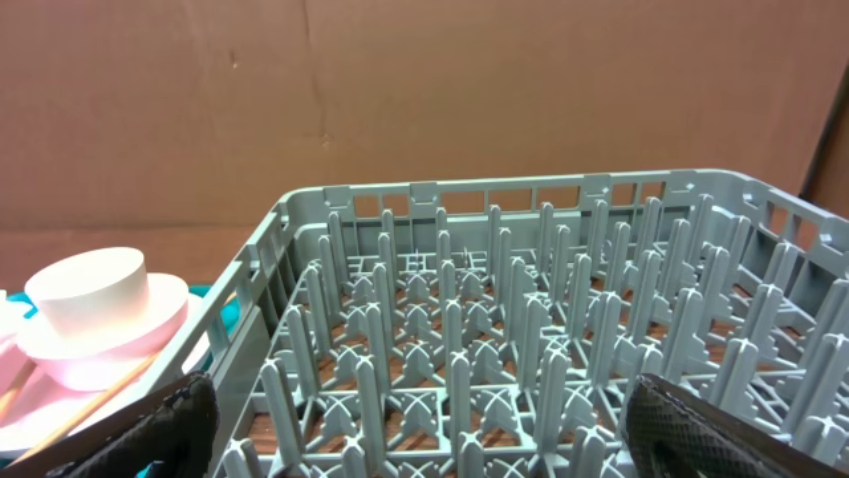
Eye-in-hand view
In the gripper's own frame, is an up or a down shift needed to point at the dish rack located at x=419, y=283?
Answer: Down
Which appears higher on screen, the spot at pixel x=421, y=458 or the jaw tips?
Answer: The jaw tips
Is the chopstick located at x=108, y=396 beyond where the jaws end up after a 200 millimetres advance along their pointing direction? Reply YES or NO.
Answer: NO
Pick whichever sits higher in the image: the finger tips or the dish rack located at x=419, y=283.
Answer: The dish rack located at x=419, y=283
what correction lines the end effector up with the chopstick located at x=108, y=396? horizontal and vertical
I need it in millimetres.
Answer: 223 millimetres left, 157 millimetres down
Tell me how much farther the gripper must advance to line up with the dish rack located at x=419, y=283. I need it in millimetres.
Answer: About 306 millimetres
